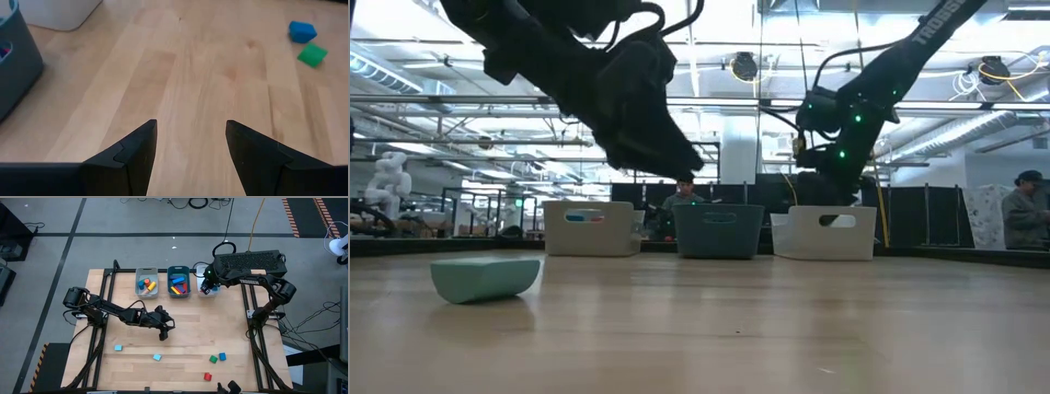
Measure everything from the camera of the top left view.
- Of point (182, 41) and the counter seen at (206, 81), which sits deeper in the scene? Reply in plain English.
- Point (182, 41), by depth.
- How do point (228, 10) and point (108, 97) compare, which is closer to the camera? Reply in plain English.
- That would be point (108, 97).
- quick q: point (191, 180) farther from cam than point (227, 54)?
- no
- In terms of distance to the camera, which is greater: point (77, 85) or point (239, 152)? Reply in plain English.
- Point (77, 85), it's more distant.
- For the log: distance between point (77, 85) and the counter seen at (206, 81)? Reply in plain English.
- Around 170 millimetres, point to point.
